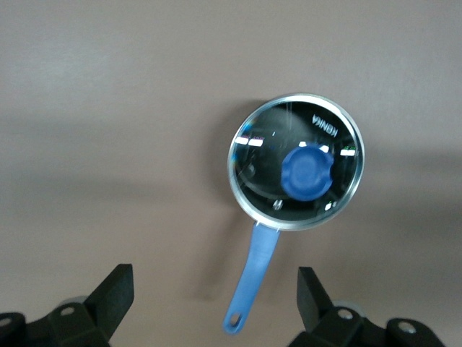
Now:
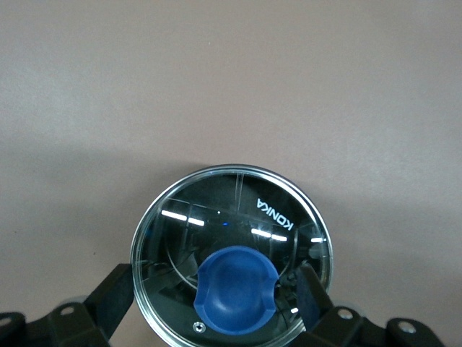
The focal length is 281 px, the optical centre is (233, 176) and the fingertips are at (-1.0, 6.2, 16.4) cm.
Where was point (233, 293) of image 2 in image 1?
[305, 174]
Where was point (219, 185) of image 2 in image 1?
[286, 108]
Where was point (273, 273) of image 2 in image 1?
[329, 160]
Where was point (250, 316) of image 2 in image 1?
[317, 187]
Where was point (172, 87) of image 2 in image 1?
[229, 40]
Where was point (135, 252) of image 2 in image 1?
[230, 158]
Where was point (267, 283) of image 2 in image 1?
[326, 165]
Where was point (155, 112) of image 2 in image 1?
[218, 62]
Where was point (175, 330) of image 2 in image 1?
[259, 209]
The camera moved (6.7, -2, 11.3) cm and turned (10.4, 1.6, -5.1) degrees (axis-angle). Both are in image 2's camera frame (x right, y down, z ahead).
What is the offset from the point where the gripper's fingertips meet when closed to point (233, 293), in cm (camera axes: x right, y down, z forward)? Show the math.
In image 1: (305, 174)
Lens distortion: small
With the camera's turn undone = (305, 174) rotated by (-10.4, -1.6, 5.1) degrees = (295, 231)
Shift in x = 295 - 233 = 62 px
Pixels from centre = 295 - 233 = 62 px
Depth = (focal length * move right - pixels from centre * move ahead) / shift = (281 * 6.7 - 62 * 11.3) / 62 = (1882.7 - 700.6) / 62 = 1182.1 / 62 = 19.1 cm
Right of the camera = (x - centre x) * depth / focal length = (233 - 233) * 19.1 / 281 = 0.0 cm
Down from the camera = (y - centre y) * depth / focal length = (293 - 176) * 19.1 / 281 = 8.0 cm
Offset = (right, down, depth) - fingertips = (0.0, 8.0, 19.1) - (-1.0, 6.2, 16.4) = (1.0, 1.8, 2.7) cm
Is that point where the fingertips would close? no
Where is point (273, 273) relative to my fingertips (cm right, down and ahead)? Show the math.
In image 1: (329, 160)
Lens distortion: small
With the camera's turn undone = (329, 160) rotated by (-10.4, -1.6, 5.1) degrees = (320, 219)
Shift in y = 219 - 273 = -54 px
Pixels from centre = 219 - 176 = 43 px
Depth = (focal length * move down - pixels from centre * move ahead) / shift = (281 * (-2) - 43 * 11.3) / (-54) = (-562 - 485.9) / (-54) = -1047.9 / (-54) = 19.4 cm
Right of the camera = (x - centre x) * depth / focal length = (273 - 233) * 19.4 / 281 = 2.8 cm
Down from the camera = (y - centre y) * depth / focal length = (273 - 176) * 19.4 / 281 = 6.7 cm
Offset = (right, down, depth) - fingertips = (2.8, 6.7, 19.4) - (-1.0, 6.2, 16.4) = (3.8, 0.5, 3.0) cm
Is that point where the fingertips would close? no
